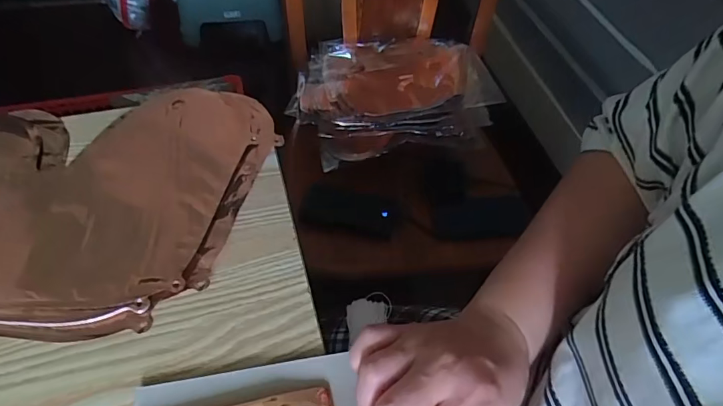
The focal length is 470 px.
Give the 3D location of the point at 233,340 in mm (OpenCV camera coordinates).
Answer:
(-88, 94, 319)

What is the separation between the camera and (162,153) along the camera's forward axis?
0.417m

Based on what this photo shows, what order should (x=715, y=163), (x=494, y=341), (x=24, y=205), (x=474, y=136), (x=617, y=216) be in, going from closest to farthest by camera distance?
(x=715, y=163) → (x=494, y=341) → (x=617, y=216) → (x=24, y=205) → (x=474, y=136)

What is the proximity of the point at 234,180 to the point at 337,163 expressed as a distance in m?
0.424

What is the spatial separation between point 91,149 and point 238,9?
162.3 cm

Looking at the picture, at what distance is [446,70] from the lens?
0.875 m

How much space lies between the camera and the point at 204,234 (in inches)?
14.63

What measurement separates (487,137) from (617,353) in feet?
2.026

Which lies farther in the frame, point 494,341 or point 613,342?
point 494,341

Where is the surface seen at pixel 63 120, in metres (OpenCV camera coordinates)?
(-0.279, -0.077, 0.437)

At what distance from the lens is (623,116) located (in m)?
0.325

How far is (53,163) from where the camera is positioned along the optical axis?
40.5cm

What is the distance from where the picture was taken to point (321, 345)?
1.048 feet

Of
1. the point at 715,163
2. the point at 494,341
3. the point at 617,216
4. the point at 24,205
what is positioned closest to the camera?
the point at 715,163

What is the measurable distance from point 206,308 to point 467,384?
0.614ft

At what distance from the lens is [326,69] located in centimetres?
88.7

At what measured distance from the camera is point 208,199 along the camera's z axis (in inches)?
15.26

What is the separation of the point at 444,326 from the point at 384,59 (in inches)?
27.22

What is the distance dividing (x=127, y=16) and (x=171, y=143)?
1790 mm

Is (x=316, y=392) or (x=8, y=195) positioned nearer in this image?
(x=316, y=392)

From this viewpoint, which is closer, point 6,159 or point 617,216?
point 617,216

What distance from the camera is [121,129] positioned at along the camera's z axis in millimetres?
429

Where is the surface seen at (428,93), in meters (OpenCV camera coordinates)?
(0.119, -0.195, 0.825)
